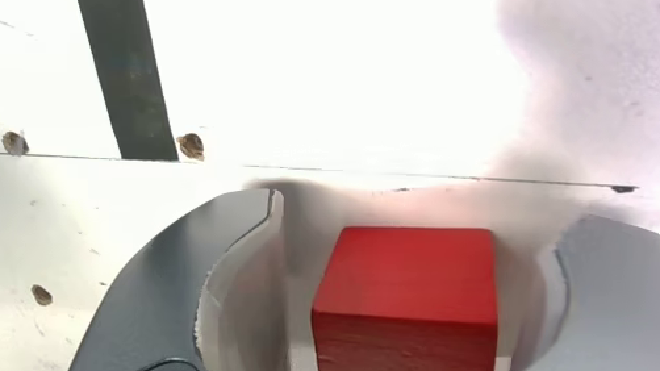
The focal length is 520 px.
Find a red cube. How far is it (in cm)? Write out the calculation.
Position in the image: (404, 309)
Edges: (312, 314), (496, 314)
Apparent span = 496 - 312 = 184 px
Real span ≈ 4.0 cm
Distance from the camera = focal length × real span / apparent span = 520 × 4.0 / 184 = 11.3 cm
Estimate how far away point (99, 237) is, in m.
0.18
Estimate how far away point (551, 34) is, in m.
0.11
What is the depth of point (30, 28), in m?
0.14
